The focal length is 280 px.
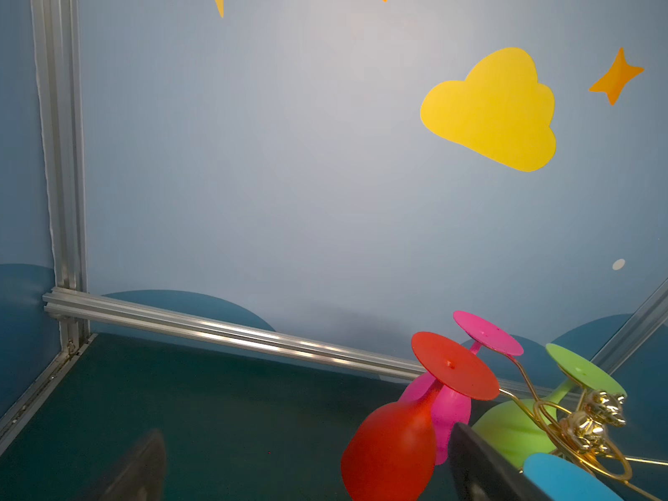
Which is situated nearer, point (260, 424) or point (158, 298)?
point (260, 424)

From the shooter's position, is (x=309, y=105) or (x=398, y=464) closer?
(x=398, y=464)

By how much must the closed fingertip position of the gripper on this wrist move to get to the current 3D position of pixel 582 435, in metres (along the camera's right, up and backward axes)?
(0.206, -0.077, -0.145)

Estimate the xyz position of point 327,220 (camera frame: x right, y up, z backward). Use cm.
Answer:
(-1.4, 4.5, -50.0)

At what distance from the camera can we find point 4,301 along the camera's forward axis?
0.328 metres

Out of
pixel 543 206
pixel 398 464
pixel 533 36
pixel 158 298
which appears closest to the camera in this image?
pixel 398 464

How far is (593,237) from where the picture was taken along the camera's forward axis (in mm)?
617

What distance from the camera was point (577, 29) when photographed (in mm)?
463

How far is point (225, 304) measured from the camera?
525 mm

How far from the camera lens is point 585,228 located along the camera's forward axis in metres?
0.604

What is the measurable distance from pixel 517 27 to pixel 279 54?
1.071 feet

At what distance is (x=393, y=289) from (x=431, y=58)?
1.172ft

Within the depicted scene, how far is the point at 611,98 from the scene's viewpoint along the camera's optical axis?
51.1 centimetres

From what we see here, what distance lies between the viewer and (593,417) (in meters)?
0.233

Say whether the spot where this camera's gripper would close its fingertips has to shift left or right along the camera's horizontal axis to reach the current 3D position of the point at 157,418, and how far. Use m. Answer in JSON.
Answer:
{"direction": "left", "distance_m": 0.255}

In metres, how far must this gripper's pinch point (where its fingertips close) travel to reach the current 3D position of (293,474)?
0.397

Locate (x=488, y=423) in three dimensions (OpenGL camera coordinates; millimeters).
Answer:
(197, -209, -367)

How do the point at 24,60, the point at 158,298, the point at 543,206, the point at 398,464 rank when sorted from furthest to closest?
1. the point at 543,206
2. the point at 158,298
3. the point at 24,60
4. the point at 398,464

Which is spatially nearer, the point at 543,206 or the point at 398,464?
the point at 398,464

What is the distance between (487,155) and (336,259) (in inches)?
11.64

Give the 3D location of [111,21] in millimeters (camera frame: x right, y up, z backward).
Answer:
(-279, 265, -351)

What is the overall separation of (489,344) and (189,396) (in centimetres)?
43.8

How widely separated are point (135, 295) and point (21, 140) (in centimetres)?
26.0

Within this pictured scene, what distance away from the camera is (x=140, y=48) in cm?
36.5

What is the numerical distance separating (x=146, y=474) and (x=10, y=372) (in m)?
0.489

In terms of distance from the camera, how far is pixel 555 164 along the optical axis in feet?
1.767

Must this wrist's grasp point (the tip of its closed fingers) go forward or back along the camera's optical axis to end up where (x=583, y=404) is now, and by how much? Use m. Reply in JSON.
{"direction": "forward", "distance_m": 0.156}
